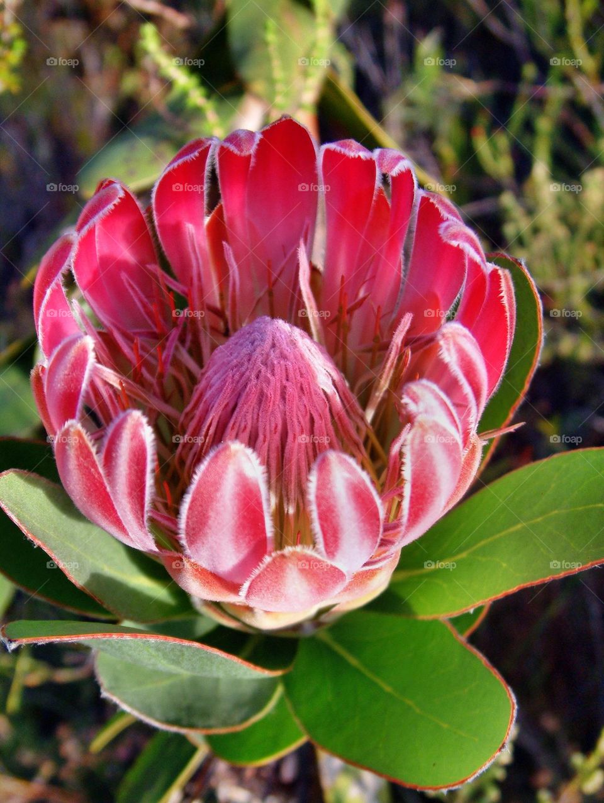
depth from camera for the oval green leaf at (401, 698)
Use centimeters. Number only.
22.2
